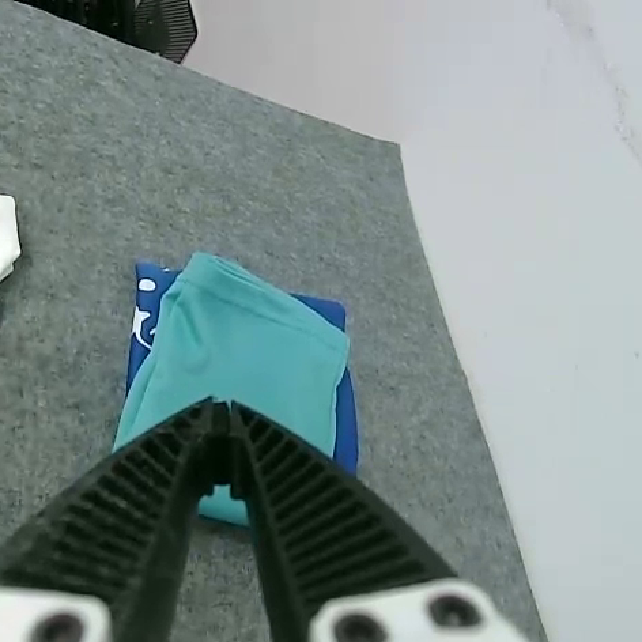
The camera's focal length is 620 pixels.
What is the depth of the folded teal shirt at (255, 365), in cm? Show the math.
Actual size ≈ 13.9 cm
Opposite edges: (151, 350), (340, 378)
Apparent size = √((340 - 151)² + (378 - 350)²) = 191 px
Distance = focal length × actual size / apparent size = 620 × 13.9 / 191 = 45.1 cm
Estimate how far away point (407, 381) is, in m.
0.565
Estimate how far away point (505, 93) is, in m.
0.619
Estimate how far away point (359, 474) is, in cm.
48.2
